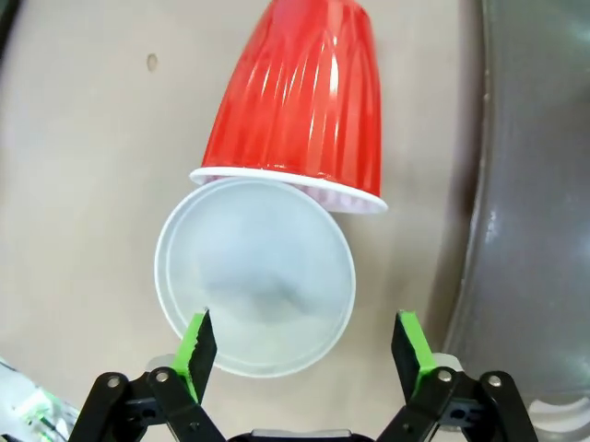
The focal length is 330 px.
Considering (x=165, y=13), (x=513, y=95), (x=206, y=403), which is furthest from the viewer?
(x=206, y=403)

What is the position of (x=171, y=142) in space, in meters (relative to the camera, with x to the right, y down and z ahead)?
(-0.087, -0.060, 0.219)

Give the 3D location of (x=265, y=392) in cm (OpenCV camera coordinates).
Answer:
(-2.2, 12.3, 22.8)

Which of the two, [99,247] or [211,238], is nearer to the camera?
[211,238]

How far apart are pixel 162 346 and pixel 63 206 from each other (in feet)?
0.493

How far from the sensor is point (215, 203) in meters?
0.194

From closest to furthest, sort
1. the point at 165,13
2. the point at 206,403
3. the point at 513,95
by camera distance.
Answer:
the point at 513,95 → the point at 165,13 → the point at 206,403

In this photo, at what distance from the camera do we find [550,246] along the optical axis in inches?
7.07

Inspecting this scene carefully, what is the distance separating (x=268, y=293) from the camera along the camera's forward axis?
219 mm

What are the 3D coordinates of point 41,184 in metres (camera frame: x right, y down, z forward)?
(-0.238, -0.041, 0.247)

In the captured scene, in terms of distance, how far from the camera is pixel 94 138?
0.231 meters

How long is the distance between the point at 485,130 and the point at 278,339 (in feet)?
0.639

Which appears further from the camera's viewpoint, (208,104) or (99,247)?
(99,247)

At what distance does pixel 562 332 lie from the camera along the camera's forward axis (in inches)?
7.20

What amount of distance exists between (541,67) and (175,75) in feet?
0.858

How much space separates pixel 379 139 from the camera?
0.158 m

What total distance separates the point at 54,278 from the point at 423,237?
1.036 ft

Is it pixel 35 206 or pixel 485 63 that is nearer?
pixel 485 63

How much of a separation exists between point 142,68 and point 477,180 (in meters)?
0.251

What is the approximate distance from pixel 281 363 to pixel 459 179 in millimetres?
154

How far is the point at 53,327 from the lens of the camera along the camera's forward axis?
26.5 cm

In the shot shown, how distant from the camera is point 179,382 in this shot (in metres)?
0.090

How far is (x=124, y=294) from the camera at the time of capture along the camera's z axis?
9.47 inches
